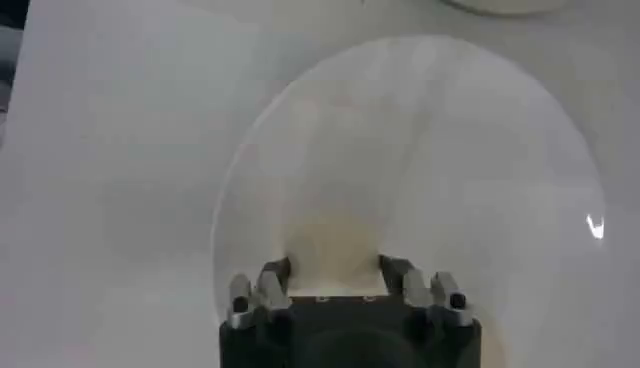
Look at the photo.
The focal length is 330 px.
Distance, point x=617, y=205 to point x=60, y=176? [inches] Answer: ~17 inches
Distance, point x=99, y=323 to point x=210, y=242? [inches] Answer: ~4 inches
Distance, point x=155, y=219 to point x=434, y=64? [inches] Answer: ~9 inches
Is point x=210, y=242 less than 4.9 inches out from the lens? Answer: no
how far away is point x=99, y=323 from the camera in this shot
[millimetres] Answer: ~220 millimetres
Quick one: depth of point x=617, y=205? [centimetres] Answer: ~29 centimetres
